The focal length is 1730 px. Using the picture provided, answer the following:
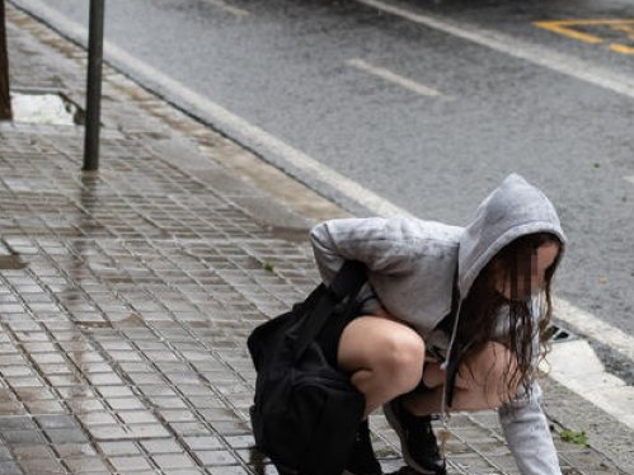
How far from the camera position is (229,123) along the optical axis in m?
10.3

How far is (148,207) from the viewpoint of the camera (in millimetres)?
7886

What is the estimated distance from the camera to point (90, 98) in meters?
8.32

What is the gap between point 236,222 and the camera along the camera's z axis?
7.74 meters

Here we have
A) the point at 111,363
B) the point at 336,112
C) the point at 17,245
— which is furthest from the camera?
the point at 336,112

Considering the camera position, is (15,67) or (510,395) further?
(15,67)

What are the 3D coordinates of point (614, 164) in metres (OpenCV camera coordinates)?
(1.63, -0.40, 9.45)

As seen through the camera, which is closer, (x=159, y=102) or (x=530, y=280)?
(x=530, y=280)

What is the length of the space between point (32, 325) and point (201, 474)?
1409 mm

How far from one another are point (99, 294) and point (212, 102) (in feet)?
14.7

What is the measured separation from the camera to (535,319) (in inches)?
177

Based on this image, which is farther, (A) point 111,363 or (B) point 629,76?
(B) point 629,76

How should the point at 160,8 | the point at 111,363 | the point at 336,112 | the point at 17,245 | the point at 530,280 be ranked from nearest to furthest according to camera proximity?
1. the point at 530,280
2. the point at 111,363
3. the point at 17,245
4. the point at 336,112
5. the point at 160,8

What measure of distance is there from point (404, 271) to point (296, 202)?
3.72 meters

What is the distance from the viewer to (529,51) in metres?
12.7

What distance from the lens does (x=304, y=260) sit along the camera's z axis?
7.18 meters

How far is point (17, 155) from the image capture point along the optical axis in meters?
8.65

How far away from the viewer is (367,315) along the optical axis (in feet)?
15.5

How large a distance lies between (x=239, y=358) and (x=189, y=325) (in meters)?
0.38

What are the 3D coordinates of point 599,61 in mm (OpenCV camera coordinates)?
(2027, -1270, 12379)

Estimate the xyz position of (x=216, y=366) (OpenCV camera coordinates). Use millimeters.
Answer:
(-328, 425, 5774)

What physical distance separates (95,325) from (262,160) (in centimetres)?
335

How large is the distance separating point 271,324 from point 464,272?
749 mm
